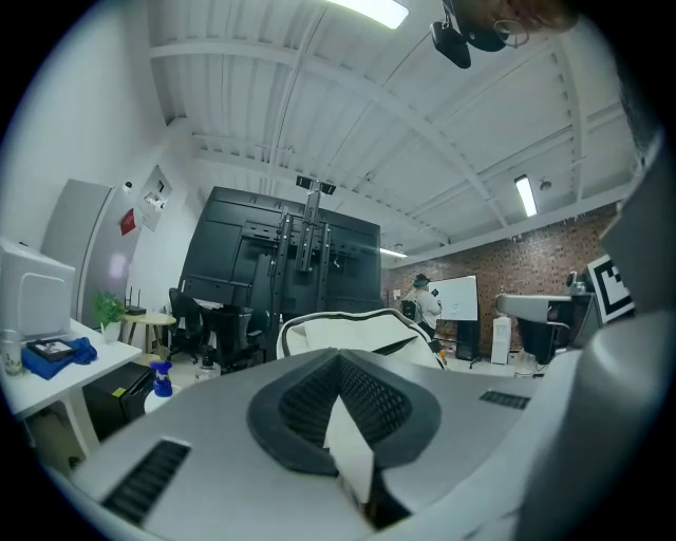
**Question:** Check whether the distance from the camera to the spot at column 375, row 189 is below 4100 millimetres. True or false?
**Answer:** True

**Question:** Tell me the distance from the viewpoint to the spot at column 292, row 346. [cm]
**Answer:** 24.9 centimetres

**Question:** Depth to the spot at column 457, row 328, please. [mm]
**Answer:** 2818 millimetres

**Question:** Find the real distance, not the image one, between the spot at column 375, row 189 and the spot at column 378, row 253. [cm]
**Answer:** 184.3 centimetres

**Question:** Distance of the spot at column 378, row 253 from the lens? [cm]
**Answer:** 113.7 centimetres

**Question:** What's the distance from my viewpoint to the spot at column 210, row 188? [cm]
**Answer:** 242.3 centimetres

